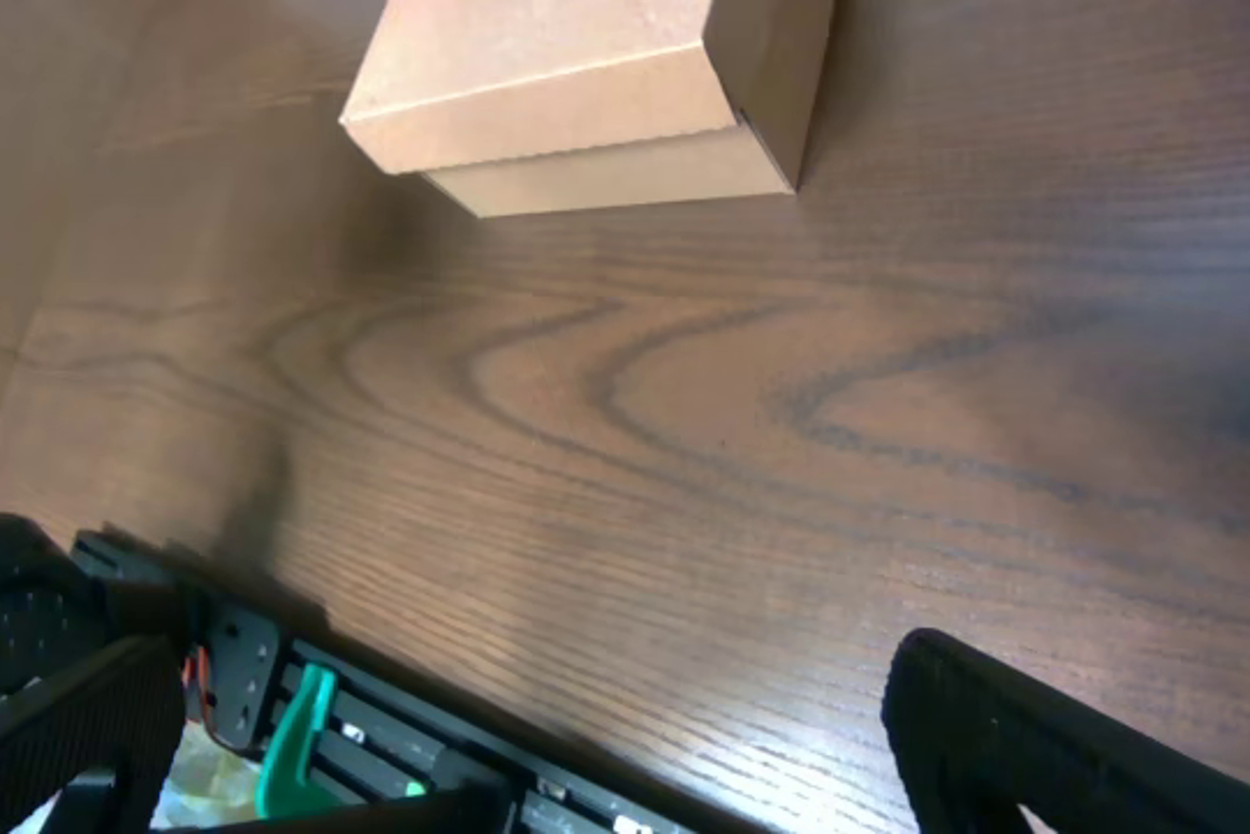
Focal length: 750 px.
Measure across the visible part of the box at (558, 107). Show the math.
True size ≈ 21.7 cm
Endpoints: (346, 107), (811, 107)
Size in pixels = 811 - 346 = 465 px
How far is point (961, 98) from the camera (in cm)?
30.2
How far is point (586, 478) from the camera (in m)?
0.356
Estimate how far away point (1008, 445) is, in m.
0.258
